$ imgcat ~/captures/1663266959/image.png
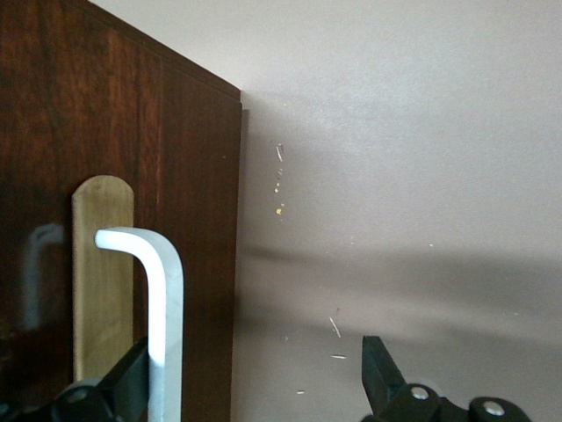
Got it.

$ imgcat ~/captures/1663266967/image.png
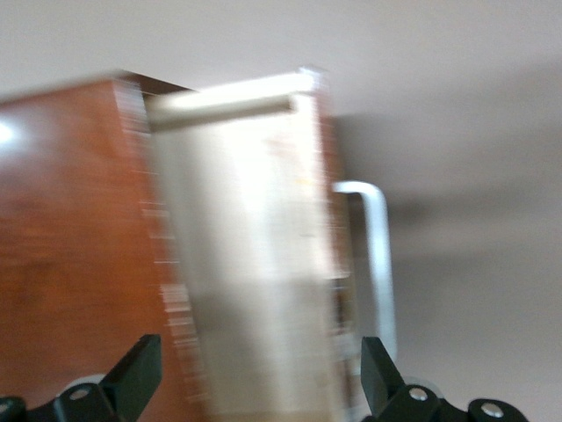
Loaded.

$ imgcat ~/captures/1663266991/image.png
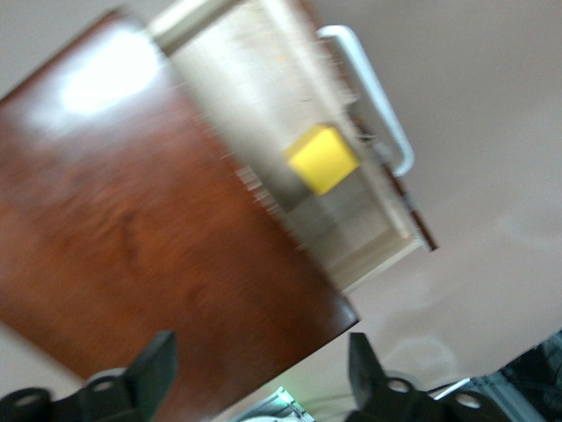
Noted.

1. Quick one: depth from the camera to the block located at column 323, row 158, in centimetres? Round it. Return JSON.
{"result_cm": 33}
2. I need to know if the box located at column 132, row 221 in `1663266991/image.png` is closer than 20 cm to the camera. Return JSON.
{"result": false}
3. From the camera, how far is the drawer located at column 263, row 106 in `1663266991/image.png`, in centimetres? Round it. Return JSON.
{"result_cm": 36}
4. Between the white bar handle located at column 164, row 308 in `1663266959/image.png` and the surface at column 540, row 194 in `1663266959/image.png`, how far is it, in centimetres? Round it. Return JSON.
{"result_cm": 23}
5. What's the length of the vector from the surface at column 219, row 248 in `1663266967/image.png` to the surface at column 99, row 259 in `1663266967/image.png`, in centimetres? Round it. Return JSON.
{"result_cm": 11}
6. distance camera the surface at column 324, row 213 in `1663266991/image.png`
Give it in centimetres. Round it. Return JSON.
{"result_cm": 41}
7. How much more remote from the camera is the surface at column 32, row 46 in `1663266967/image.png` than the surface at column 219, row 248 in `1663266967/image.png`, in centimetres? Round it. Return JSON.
{"result_cm": 11}
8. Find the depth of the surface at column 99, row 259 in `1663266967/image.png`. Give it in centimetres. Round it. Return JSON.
{"result_cm": 24}
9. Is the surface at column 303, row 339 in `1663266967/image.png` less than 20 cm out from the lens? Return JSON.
{"result": false}
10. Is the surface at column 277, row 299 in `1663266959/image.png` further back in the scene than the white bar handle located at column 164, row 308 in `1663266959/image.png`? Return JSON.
{"result": true}
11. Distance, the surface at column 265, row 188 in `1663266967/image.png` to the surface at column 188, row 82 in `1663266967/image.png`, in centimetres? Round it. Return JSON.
{"result_cm": 20}
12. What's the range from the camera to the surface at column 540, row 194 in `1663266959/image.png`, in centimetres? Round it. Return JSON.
{"result_cm": 21}
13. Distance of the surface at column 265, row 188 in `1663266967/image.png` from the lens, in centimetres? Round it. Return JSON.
{"result_cm": 30}
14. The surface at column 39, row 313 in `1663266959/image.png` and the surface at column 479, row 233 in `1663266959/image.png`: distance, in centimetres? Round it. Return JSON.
{"result_cm": 24}
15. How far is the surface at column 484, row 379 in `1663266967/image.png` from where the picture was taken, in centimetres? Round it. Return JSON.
{"result_cm": 43}
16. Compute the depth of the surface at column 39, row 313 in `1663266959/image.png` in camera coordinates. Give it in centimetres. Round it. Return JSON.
{"result_cm": 13}
